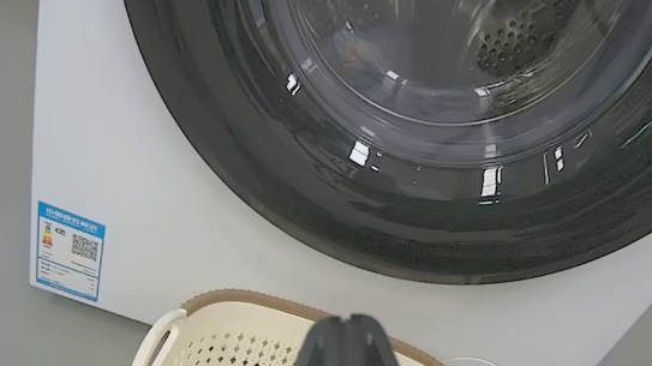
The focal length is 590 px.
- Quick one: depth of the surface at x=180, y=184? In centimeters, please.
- 53.0cm.
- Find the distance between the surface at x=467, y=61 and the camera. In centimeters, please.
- 46.8cm.
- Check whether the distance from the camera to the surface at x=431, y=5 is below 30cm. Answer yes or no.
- No.
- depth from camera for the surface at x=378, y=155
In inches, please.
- 19.0in.
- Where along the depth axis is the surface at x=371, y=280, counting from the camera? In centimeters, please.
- 55.2cm.
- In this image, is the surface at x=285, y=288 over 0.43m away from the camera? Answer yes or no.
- Yes.
